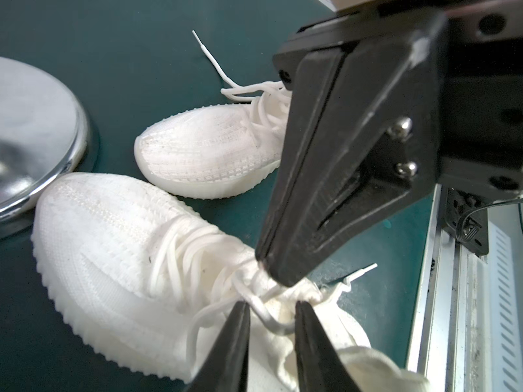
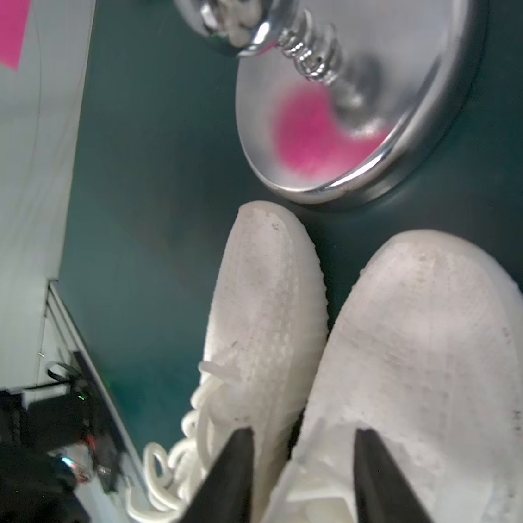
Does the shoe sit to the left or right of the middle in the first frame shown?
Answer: Left
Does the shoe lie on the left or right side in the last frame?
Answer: Right
